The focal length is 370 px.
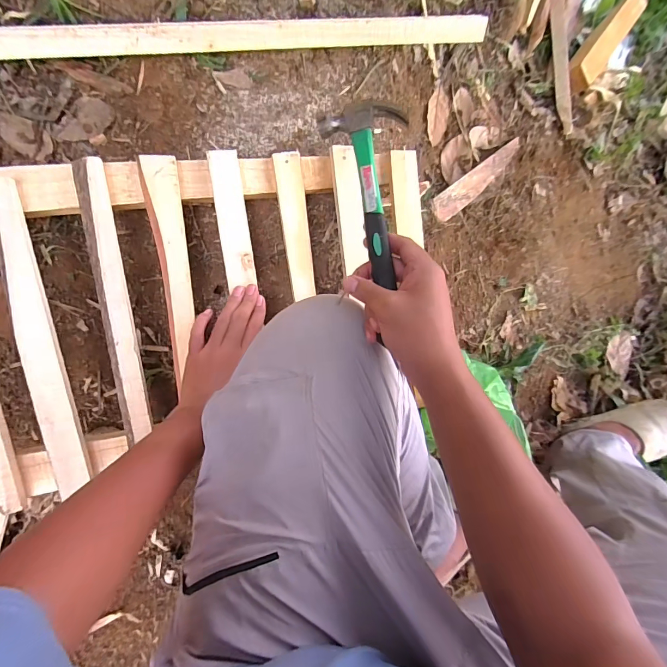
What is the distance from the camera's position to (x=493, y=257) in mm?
787

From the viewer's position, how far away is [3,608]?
224 mm

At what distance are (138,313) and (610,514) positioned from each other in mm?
728

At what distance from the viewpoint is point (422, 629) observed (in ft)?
1.045

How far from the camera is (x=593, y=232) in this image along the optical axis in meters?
0.979

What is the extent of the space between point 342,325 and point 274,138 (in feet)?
1.106

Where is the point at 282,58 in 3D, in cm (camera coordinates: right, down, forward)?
(-7.3, -39.5, 52.9)

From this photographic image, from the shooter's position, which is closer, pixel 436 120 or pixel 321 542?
pixel 321 542

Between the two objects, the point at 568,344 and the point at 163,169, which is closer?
the point at 163,169

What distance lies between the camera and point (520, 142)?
0.796 m

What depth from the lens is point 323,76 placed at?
54.9cm

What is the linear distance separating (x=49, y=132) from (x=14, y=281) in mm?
225

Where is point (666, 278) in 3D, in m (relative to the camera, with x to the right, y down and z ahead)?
(0.986, -0.164, 1.092)

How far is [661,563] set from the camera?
0.413 m

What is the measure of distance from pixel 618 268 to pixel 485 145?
59.6 cm

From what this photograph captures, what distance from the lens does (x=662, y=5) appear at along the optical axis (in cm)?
92.9

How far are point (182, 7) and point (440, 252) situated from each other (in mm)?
549

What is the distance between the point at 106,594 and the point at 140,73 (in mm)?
596

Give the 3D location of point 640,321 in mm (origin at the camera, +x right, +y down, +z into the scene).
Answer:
(872, -35, 1050)

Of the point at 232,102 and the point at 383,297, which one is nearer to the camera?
the point at 383,297

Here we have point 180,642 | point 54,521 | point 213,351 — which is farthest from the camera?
point 213,351

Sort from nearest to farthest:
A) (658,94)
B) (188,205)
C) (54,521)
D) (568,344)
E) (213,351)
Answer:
(54,521) < (213,351) < (188,205) < (568,344) < (658,94)

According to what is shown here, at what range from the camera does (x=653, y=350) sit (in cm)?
101.0
